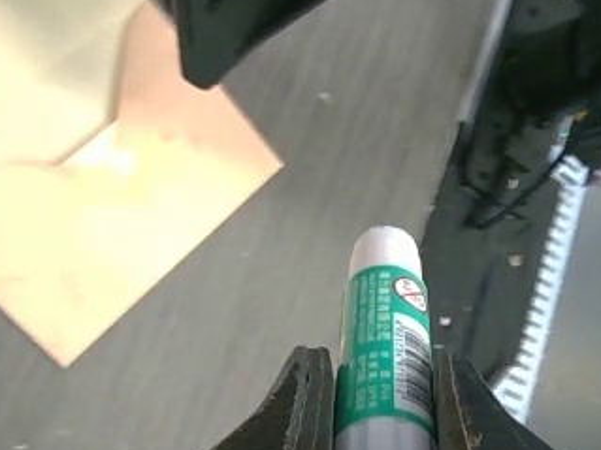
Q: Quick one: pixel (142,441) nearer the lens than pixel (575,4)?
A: Yes
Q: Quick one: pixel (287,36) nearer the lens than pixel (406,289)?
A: No
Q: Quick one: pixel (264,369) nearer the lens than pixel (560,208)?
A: Yes
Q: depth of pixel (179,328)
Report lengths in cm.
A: Roughly 39.4 cm.
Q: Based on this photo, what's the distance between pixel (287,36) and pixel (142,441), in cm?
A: 24.1 cm
